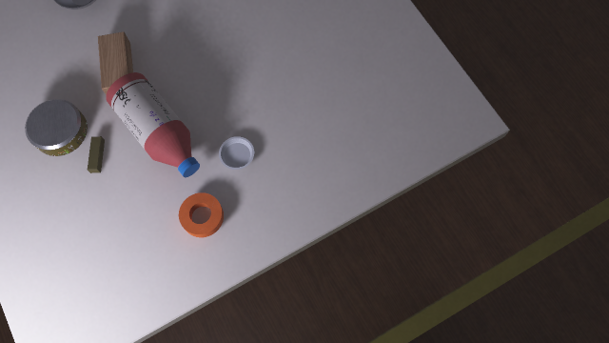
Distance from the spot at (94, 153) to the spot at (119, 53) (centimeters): 16.6 cm
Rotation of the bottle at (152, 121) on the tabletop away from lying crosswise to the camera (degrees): 50 deg
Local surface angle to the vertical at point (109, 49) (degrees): 90 deg
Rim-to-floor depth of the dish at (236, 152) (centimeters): 0.8 cm
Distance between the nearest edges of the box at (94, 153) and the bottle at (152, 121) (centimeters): 4.1 cm
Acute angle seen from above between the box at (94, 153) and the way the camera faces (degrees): 2 deg
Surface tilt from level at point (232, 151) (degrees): 1 deg
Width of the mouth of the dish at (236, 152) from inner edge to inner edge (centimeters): 4.8 cm
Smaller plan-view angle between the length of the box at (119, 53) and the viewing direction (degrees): 8 deg
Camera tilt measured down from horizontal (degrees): 70 deg
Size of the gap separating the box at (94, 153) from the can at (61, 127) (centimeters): 1.4 cm
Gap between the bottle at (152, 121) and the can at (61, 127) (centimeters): 4.5 cm
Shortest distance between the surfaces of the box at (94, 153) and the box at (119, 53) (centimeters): 7.2 cm
